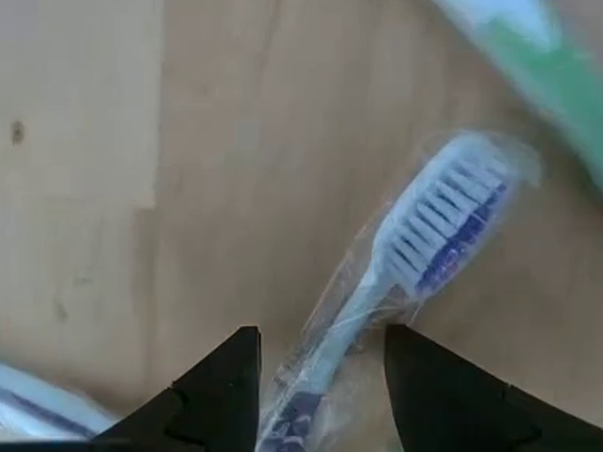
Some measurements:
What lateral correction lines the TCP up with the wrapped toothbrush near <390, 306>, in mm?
right by 15
